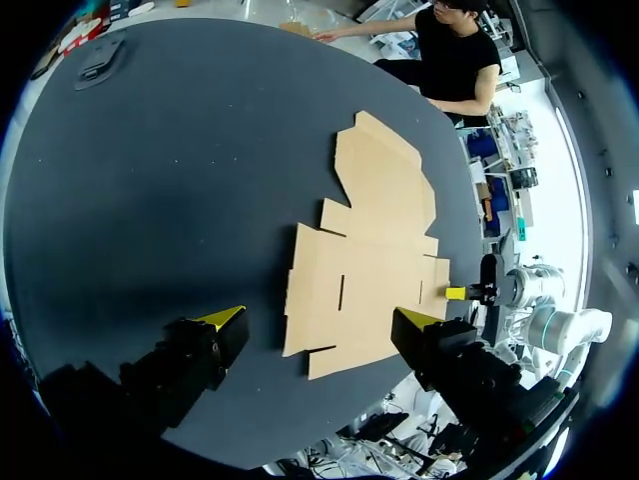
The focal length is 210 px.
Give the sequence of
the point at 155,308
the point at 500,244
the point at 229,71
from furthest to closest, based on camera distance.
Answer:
the point at 500,244
the point at 229,71
the point at 155,308

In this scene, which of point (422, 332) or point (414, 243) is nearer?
point (422, 332)

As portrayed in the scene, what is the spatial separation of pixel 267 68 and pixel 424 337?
1.097 ft

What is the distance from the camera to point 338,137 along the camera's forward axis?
0.271m

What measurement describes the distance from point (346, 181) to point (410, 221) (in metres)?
0.150

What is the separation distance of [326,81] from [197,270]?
1.066ft

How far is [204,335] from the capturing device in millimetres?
67

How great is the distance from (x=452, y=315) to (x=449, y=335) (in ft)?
1.646

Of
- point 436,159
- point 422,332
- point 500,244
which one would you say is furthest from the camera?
point 500,244

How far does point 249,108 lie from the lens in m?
0.204

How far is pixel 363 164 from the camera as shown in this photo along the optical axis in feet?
0.961

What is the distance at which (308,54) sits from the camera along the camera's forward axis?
0.263m

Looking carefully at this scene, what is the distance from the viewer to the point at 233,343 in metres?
0.092

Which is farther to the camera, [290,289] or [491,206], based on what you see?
[491,206]

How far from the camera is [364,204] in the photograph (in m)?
0.284

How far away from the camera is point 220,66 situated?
18.2cm

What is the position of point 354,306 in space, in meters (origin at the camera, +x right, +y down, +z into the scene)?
(0.043, 0.091, 0.258)

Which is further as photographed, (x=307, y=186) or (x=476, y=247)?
(x=476, y=247)

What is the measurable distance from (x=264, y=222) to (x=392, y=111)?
359 millimetres

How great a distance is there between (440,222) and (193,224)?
460 mm

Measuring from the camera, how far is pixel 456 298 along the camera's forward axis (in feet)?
1.136

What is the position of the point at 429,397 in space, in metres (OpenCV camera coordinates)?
(1.144, 1.710, 1.507)

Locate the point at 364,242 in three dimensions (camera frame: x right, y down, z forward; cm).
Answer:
(5.8, 1.0, 27.7)
